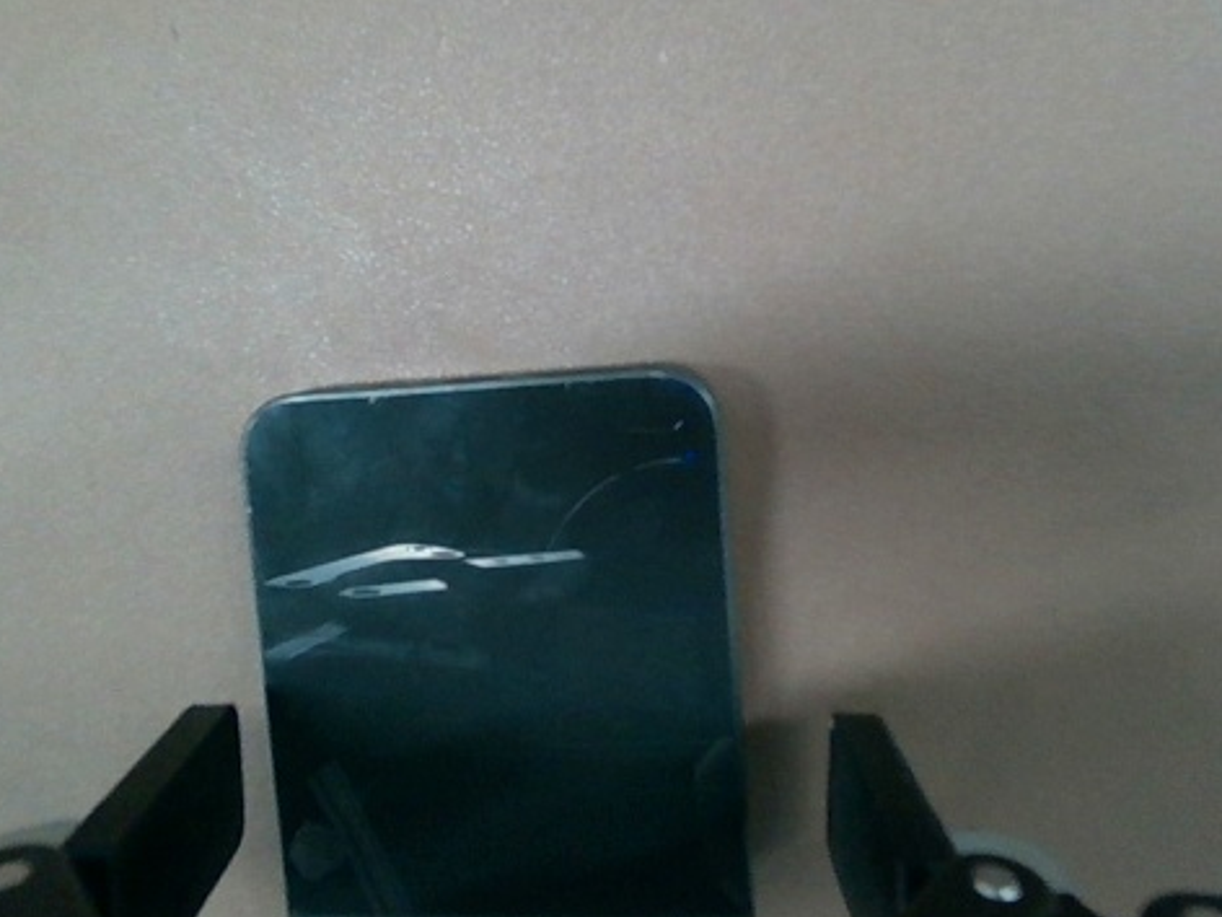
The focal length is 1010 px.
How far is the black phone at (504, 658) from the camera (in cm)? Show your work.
Physical size ≈ 7.2 cm
Edge pixels: (266, 675), (731, 642)
Apparent size = √((731 − 266)² + (675 − 642)²) = 466 px
Depth = focal length × physical size ÷ apparent size = 1010 × 7.2 ÷ 466 = 15.6 cm
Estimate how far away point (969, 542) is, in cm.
15.4
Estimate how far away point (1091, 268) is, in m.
0.151
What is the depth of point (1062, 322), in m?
0.151
